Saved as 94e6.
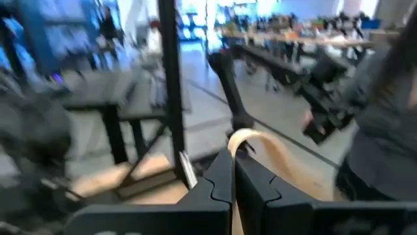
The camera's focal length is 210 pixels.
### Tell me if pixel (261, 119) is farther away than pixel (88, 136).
yes

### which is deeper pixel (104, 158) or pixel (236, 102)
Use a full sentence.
Of pixel (104, 158) and pixel (236, 102), the more remote from the camera is pixel (104, 158).

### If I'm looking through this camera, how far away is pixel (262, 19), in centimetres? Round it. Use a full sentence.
From the viewpoint of this photo, pixel (262, 19) is 427 cm away.

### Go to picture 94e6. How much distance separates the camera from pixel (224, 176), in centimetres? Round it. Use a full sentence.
The estimated depth of pixel (224, 176) from the camera is 7 cm.

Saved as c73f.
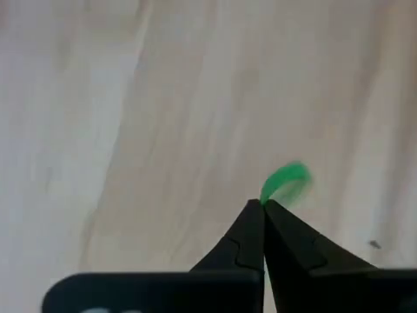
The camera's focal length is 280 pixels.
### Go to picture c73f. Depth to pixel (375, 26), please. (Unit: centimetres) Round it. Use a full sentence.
Measured from the camera, pixel (375, 26) is 24 cm away.

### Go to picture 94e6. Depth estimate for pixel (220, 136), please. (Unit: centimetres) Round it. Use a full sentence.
As far as I can tell, pixel (220, 136) is 263 cm from the camera.

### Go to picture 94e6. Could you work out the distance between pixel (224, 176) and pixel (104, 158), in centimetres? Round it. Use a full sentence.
A string stretched from pixel (224, 176) to pixel (104, 158) would measure 234 cm.

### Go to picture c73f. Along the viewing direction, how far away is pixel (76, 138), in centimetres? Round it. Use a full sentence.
Pixel (76, 138) lies at roughly 21 cm from the camera.

